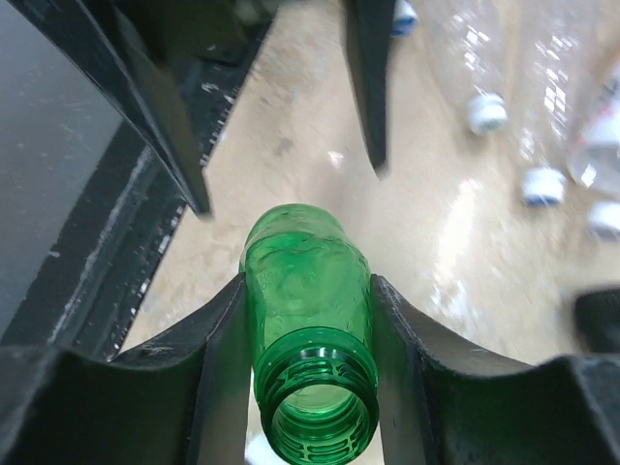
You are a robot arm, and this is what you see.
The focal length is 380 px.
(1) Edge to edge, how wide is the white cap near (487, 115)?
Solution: around 3.1 cm
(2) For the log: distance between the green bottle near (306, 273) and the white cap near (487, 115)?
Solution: around 27.4 cm
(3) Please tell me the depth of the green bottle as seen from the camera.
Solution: around 12.3 cm
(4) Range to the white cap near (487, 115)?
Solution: around 32.2 cm
